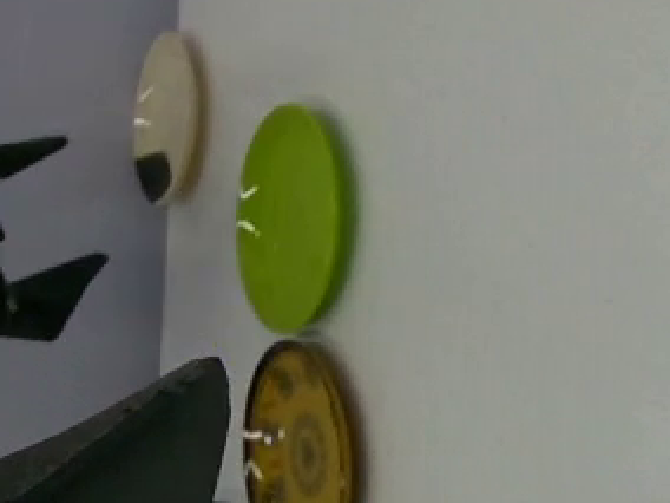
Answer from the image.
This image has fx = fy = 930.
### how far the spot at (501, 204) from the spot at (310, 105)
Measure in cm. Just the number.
22.1

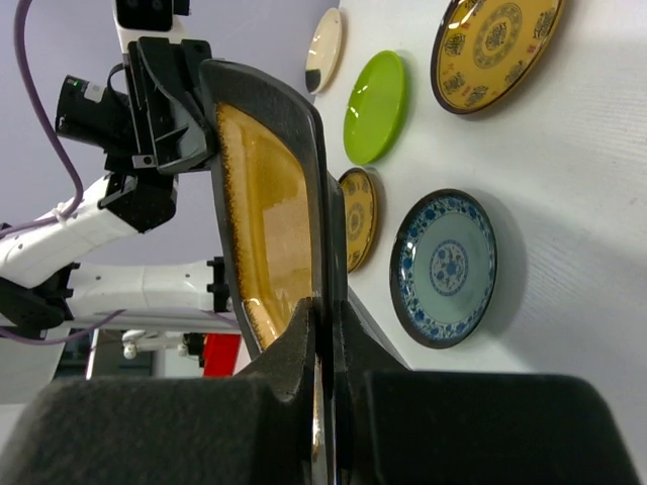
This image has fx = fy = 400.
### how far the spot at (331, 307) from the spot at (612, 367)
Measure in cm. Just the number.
21.2

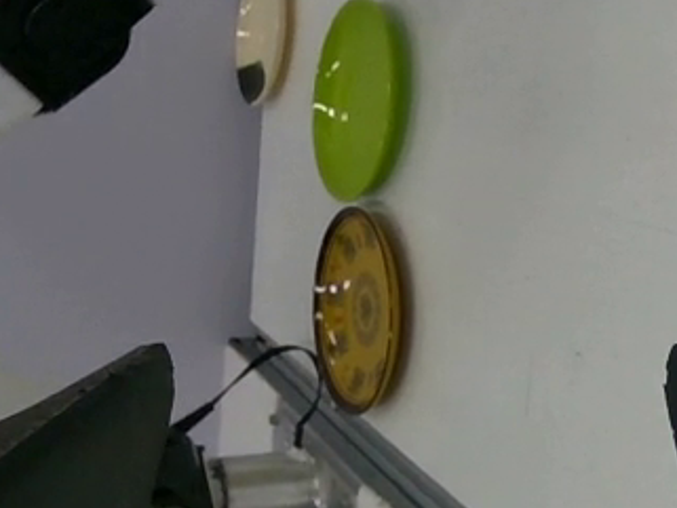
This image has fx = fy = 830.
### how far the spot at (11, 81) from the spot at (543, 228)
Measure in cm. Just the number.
26.6

